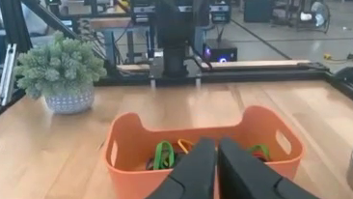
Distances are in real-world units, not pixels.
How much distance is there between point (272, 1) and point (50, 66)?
4152 millimetres

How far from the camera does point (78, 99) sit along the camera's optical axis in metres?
0.59

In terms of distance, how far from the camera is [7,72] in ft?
2.27

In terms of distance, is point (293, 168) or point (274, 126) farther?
point (274, 126)

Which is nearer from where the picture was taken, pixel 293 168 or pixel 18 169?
pixel 293 168

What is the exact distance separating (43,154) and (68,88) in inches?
5.34

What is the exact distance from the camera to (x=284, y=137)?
1.284 feet

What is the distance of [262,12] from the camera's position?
4.23 meters

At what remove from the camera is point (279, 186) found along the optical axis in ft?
0.23

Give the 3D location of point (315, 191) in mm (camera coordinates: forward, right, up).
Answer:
(377, 172, -114)

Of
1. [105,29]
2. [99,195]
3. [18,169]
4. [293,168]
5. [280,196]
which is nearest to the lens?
[280,196]

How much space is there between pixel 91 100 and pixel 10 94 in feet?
0.67

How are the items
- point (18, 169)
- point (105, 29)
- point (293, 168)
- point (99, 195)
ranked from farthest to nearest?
point (105, 29)
point (18, 169)
point (99, 195)
point (293, 168)

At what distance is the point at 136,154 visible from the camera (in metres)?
0.42

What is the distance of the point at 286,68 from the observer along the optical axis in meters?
0.84

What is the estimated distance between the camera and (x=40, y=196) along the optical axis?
0.38 metres

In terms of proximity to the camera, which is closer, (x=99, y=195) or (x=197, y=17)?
(x=99, y=195)

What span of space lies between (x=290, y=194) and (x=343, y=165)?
1.399 feet

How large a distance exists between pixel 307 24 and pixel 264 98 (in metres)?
4.08

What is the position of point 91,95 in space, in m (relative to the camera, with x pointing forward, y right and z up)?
(0.618, -0.167, 0.008)

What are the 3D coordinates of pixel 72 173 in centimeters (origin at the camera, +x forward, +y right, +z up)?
(42.8, -14.2, -10.1)

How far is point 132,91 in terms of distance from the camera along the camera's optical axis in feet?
2.45
